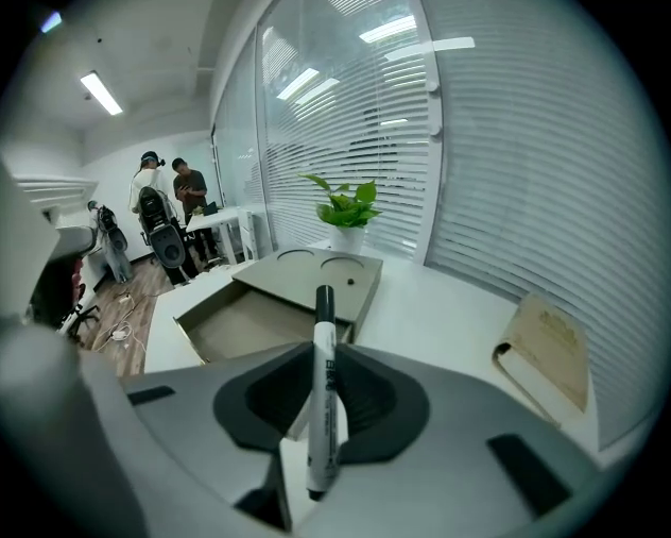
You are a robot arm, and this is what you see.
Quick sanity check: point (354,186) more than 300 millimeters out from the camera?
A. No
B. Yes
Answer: B. Yes
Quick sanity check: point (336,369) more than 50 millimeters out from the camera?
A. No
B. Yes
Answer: B. Yes
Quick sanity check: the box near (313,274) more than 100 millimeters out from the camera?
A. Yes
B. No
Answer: A. Yes
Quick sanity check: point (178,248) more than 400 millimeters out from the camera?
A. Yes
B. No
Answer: A. Yes
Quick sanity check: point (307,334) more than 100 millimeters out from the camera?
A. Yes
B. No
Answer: A. Yes
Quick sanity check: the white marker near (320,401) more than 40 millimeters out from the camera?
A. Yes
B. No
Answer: A. Yes
